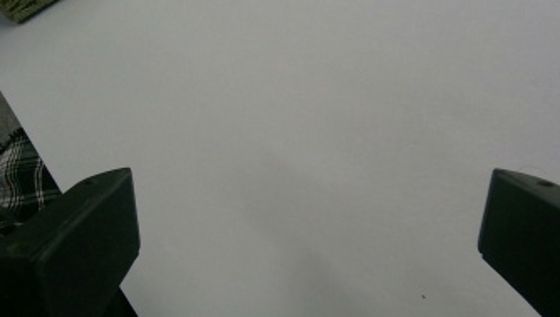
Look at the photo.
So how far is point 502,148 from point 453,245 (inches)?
2.5 in.

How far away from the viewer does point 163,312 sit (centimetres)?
18.3 cm.

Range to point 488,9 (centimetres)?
25.0 cm.

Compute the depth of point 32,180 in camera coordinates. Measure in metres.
0.342 m.

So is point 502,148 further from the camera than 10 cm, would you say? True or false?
True.

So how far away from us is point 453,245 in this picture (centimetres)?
17.5 cm.

